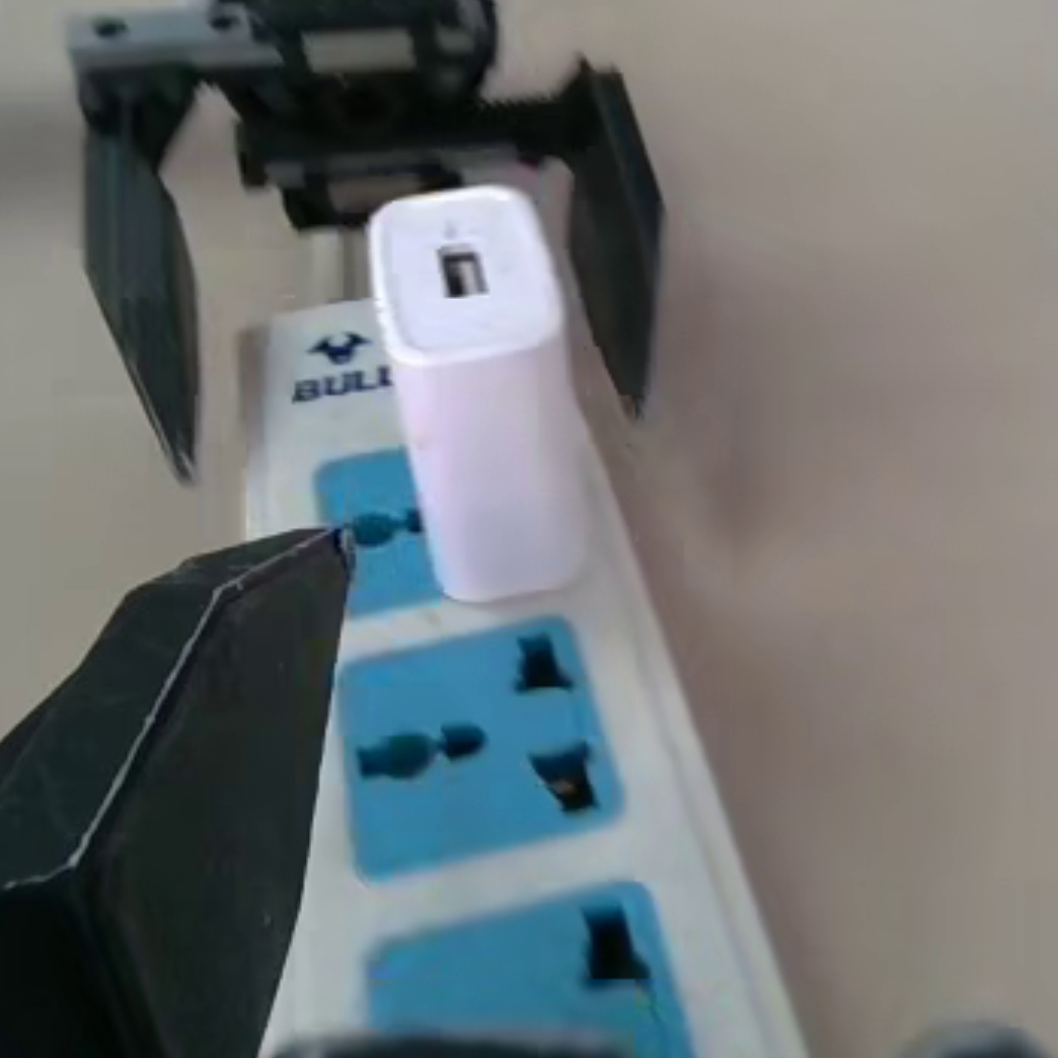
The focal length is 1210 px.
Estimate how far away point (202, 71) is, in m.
0.221
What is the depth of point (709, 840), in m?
0.146
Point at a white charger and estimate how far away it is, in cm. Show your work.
Location: (463, 262)
Edges: (446, 193), (530, 591)
Span in pixels = √((530 − 446)² + (591 − 193)²) = 407 px
Actual span ≈ 5.8 cm
Depth = focal length × actual span / span in pixels = 1210 × 5.8 / 407 = 17.2 cm
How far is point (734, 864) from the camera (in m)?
0.144
